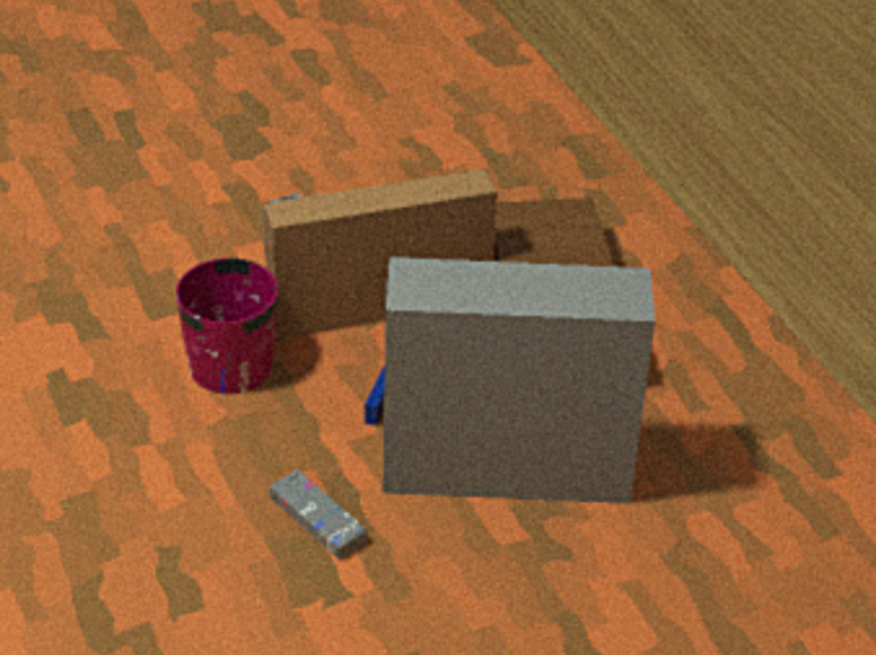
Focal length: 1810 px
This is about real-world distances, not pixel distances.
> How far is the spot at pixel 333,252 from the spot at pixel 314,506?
19 centimeters.
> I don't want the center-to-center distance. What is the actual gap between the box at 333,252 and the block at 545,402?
12 centimeters.
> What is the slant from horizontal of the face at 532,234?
0°.
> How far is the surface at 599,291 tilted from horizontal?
0°.
